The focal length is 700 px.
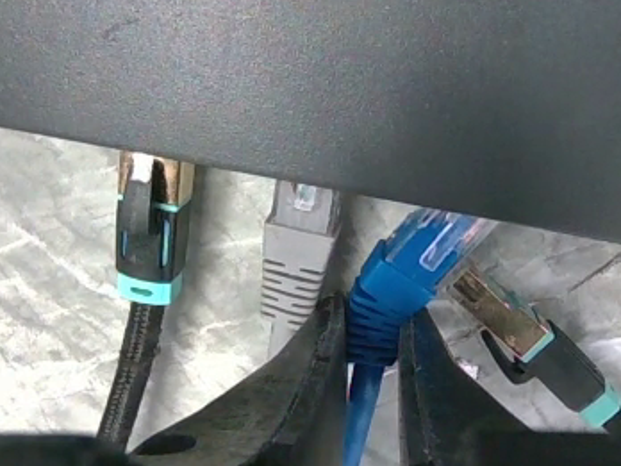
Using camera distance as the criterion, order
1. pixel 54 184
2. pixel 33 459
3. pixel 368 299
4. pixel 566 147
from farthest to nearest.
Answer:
pixel 54 184 → pixel 368 299 → pixel 566 147 → pixel 33 459

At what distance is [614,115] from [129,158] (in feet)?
0.27

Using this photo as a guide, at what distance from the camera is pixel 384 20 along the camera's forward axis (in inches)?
4.08

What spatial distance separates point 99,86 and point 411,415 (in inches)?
2.83

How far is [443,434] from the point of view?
0.08m

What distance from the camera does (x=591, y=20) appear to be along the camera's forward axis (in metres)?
0.10

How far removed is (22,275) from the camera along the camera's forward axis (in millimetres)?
165

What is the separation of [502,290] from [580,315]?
1.8 cm

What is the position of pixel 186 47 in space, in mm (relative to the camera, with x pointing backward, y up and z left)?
(-112, 29, 19)

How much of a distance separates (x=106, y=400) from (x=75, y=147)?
0.203 ft

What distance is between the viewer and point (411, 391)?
95mm

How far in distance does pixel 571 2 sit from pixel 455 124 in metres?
0.02

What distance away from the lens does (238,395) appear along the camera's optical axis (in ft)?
0.31

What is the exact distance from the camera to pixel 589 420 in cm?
13.8

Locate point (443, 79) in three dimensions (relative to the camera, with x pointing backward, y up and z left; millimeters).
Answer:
(-105, 23, -20)

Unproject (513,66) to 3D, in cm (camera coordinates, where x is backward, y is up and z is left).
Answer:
(-10.2, 2.5, -3.0)

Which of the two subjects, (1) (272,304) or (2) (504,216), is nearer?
(2) (504,216)

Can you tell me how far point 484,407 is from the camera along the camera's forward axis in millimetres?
87

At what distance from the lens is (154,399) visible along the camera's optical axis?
6.71 inches

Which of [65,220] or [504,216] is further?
[65,220]

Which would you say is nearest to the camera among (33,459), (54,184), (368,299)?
(33,459)

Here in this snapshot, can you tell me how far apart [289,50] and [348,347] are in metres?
0.06

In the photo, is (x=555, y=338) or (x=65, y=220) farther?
(x=65, y=220)
